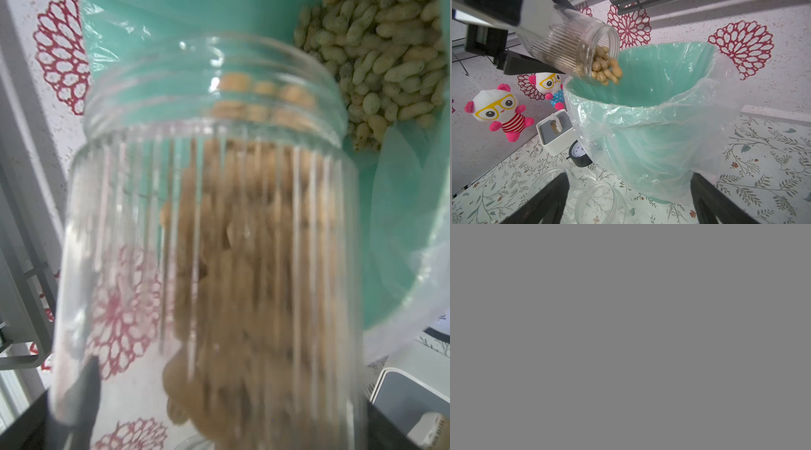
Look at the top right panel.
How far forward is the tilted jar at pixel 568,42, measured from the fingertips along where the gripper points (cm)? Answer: 9.7
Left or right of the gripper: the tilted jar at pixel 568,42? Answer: left
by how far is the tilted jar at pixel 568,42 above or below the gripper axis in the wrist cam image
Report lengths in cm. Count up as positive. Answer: 8.8
